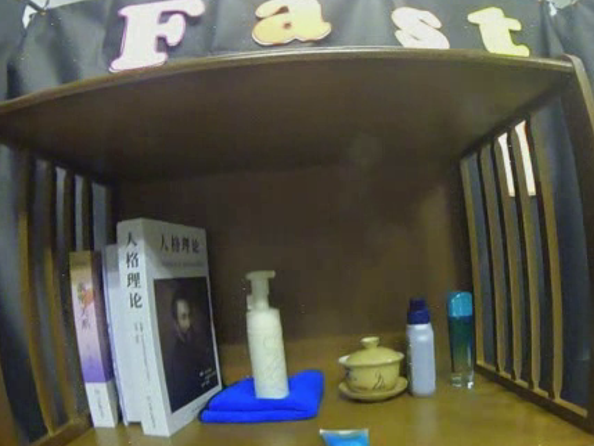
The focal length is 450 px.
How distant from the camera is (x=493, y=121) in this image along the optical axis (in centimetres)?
48.3

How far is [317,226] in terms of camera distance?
67.3 centimetres

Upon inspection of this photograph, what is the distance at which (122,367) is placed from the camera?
466 mm

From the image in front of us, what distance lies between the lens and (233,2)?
132.6cm

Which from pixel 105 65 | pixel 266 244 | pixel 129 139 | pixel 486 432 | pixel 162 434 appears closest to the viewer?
pixel 486 432

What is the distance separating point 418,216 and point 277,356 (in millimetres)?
324

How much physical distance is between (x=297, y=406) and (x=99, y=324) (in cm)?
25.2

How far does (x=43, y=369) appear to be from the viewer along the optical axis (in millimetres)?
393

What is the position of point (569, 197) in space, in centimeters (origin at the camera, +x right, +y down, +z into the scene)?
(67.9, -10.2, 99.9)

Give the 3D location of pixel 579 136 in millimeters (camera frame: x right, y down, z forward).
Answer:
(238, -97, 332)

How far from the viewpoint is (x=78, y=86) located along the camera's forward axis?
1.092 ft

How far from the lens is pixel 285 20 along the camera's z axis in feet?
4.286

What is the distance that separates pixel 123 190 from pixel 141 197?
0.033m

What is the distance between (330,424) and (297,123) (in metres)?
0.373

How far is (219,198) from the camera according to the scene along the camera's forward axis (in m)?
0.679

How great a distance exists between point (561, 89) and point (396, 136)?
228 millimetres

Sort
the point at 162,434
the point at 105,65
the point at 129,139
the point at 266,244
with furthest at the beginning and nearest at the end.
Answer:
the point at 105,65 > the point at 266,244 > the point at 129,139 > the point at 162,434

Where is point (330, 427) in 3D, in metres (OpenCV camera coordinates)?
(0.033, 0.243, 0.428)

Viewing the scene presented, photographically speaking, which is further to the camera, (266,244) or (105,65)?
(105,65)

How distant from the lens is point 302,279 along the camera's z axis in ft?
2.162

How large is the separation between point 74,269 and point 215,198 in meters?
0.257

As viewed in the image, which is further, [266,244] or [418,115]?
[266,244]
